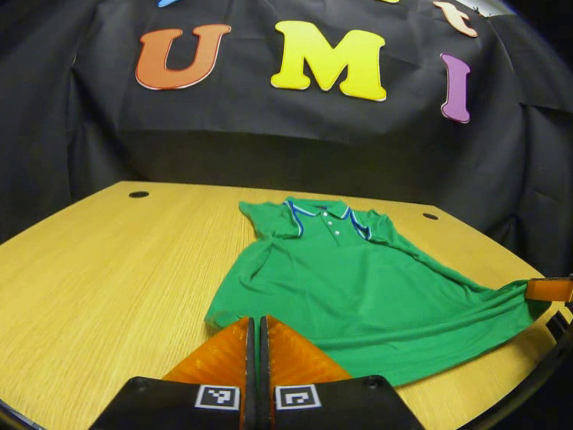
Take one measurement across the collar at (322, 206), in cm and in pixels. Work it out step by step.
True size: about 14.2 cm
Edge pixels: (287, 200), (349, 211)
Size in pixels = sqrt((349 - 287)^2 + (211 - 200)^2) = 63 px
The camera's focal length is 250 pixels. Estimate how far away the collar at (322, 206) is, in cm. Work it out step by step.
Depth = focal length * true size / size in pixels = 250 * 14.2 / 63 = 56.3 cm
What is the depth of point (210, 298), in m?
0.249
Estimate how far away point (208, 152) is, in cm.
66.0
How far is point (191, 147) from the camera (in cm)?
65.1
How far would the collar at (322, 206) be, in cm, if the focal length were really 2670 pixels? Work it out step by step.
Depth = focal length * true size / size in pixels = 2670 * 14.2 / 63 = 601.8 cm
